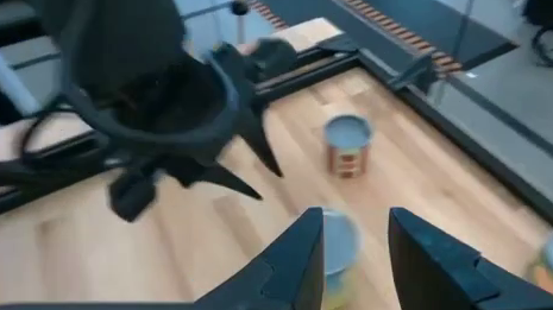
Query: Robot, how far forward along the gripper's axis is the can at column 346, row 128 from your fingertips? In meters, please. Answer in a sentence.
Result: The approach depth from the fingertips to the can at column 346, row 128 is about 0.392 meters.
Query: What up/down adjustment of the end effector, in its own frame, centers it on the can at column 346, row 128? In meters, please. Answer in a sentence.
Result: The TCP, moving up or down in the gripper frame to center on the can at column 346, row 128, needs to go 0.090 meters down.
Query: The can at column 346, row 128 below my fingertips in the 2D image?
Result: No.
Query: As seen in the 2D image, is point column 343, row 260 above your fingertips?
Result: No.
